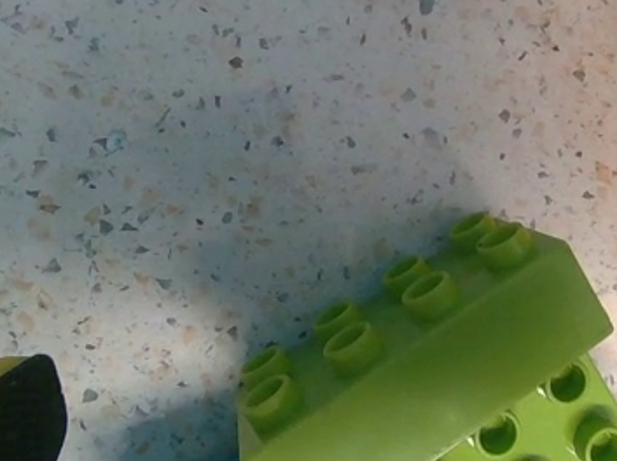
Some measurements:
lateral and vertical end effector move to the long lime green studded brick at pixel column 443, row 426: right by 1.0 centimetres / down by 1.8 centimetres
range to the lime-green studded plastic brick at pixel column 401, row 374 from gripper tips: 1.7 centimetres
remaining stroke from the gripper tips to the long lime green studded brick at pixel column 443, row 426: 1.0 centimetres
